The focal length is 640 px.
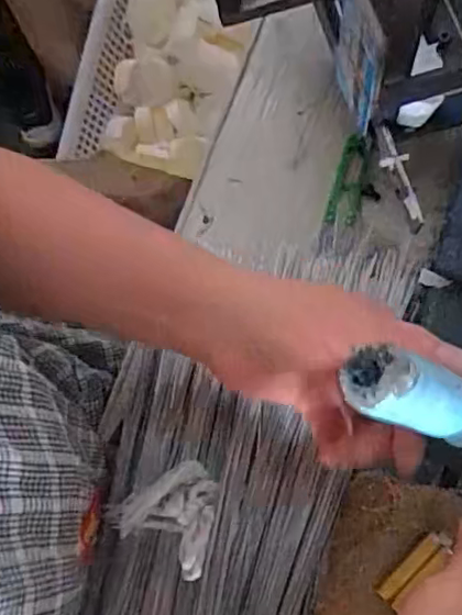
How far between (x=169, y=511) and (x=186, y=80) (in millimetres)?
619

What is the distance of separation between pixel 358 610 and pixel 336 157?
0.342m

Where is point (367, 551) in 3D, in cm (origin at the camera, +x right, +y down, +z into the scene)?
(8.5, 15.2, 37.3)

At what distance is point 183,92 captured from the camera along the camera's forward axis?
85.9cm

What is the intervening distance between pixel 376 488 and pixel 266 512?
0.073 meters

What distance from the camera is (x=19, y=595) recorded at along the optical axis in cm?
26.5

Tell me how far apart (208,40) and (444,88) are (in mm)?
481

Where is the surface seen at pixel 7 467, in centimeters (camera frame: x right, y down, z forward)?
(-9.3, 6.9, 27.7)

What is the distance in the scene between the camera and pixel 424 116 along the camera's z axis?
0.442 metres

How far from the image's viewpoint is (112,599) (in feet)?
1.244

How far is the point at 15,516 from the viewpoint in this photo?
0.911ft

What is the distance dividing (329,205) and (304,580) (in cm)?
28.7

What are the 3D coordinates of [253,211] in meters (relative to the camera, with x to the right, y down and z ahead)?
(0.020, -0.074, 0.524)

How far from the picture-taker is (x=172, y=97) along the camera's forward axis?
2.840ft

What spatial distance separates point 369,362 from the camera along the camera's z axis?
0.214m

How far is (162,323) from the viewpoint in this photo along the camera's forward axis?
322 millimetres

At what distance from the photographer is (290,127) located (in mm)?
540
